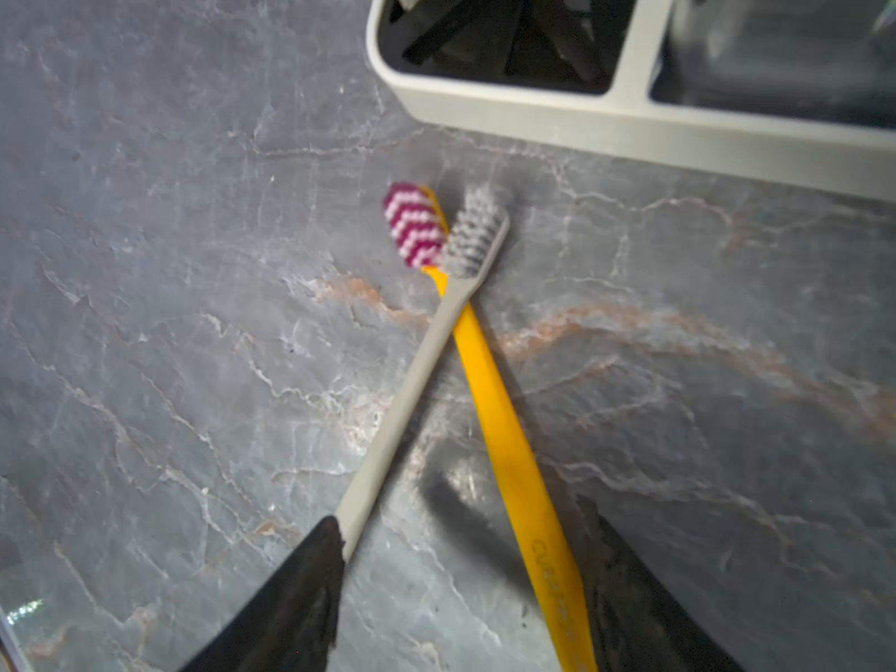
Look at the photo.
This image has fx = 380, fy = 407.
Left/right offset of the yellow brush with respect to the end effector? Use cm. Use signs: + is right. 1.9
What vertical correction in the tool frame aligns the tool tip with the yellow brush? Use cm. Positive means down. -0.2
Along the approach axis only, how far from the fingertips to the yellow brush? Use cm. 0.6
